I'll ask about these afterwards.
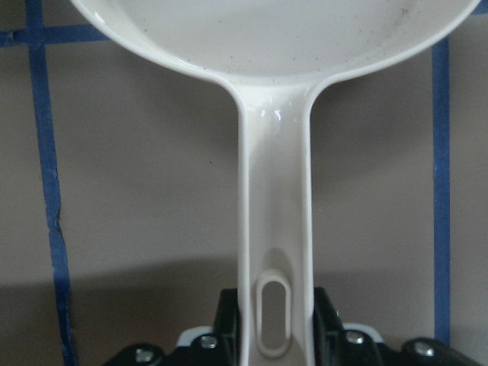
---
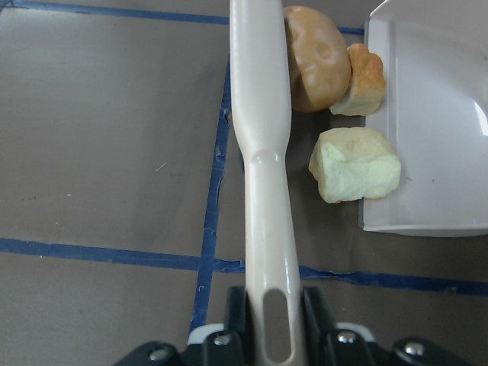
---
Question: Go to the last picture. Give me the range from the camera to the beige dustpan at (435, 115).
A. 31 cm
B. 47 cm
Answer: A.

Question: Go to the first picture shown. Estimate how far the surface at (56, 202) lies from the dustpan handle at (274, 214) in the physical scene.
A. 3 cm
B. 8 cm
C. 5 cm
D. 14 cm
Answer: D.

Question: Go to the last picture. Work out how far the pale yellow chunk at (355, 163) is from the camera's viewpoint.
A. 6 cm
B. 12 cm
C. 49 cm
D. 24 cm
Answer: D.

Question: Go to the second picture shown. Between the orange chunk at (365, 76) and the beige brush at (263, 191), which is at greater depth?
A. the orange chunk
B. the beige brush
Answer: A.

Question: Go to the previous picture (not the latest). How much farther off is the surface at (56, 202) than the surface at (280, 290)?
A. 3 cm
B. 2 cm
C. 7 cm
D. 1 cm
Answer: C.

